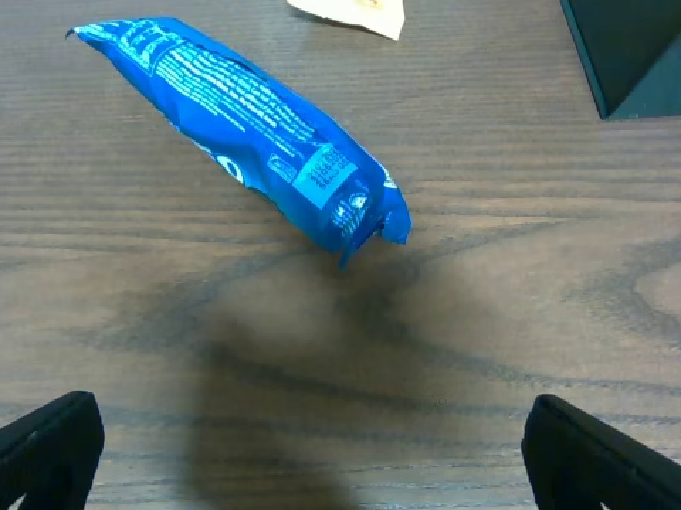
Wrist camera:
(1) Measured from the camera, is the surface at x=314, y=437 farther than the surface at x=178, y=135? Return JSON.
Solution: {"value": false}
